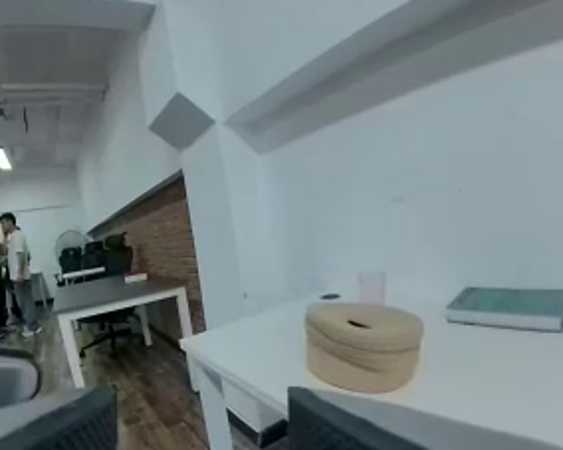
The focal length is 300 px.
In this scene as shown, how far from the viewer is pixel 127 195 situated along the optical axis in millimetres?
2534

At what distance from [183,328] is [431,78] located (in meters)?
1.723

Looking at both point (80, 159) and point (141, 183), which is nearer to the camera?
point (141, 183)

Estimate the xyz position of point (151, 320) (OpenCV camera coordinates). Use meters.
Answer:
(-1.318, 1.004, 2.797)

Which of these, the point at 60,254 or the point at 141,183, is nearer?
the point at 141,183

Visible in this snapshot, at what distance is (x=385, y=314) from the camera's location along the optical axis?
522mm

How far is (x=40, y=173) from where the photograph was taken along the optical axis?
454.2 centimetres

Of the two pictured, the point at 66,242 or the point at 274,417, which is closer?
the point at 274,417

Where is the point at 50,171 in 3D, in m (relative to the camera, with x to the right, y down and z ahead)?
(-4.440, -1.146, 4.666)

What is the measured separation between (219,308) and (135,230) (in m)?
1.977

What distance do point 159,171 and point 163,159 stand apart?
113mm

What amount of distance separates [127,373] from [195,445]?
1084 millimetres

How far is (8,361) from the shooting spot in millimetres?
101

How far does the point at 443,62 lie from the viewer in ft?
2.372

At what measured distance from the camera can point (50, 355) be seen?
2.277 metres

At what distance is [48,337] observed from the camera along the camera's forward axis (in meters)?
2.792

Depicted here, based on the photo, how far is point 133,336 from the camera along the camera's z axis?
2.777 metres

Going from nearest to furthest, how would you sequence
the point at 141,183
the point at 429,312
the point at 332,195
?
the point at 429,312 → the point at 332,195 → the point at 141,183

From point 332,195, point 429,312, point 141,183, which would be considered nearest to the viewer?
point 429,312

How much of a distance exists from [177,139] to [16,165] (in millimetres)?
5406

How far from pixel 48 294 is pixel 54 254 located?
2.632ft

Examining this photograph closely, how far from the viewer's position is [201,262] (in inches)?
56.92

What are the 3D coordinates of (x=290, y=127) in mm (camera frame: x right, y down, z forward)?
(42, -370, 1143)
